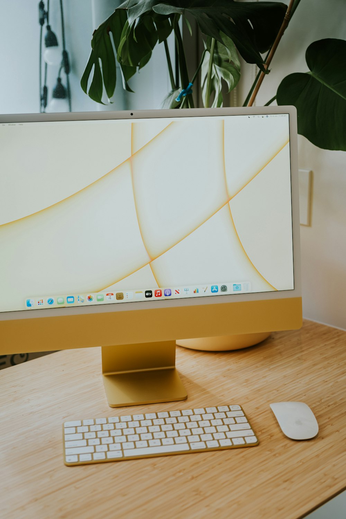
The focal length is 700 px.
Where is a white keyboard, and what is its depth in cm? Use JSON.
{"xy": [156, 434], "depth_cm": 100.9}
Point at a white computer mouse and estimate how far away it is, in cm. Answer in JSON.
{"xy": [296, 420], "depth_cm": 104.0}
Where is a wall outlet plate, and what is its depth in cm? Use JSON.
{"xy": [305, 196], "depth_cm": 144.5}
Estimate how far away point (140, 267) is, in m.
1.06
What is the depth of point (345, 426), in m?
1.04
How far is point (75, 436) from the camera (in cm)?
100.4
